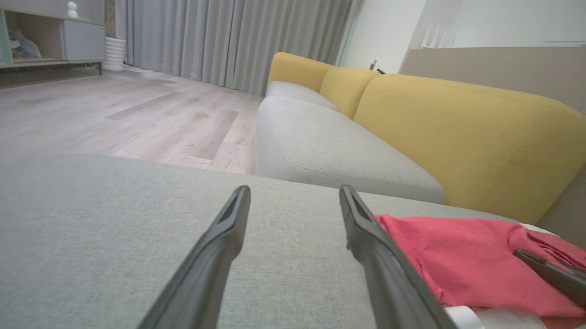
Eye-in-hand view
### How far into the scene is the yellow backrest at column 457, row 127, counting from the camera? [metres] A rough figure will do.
Roughly 0.76 m from the viewpoint.

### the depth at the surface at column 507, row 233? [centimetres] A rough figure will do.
Somewhere near 26 cm.

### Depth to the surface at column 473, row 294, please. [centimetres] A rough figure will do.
19 cm, roughly.

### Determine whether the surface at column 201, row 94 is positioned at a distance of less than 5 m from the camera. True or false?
true

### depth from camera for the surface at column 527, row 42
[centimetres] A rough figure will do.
Approximately 107 cm.

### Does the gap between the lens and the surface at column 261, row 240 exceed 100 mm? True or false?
true

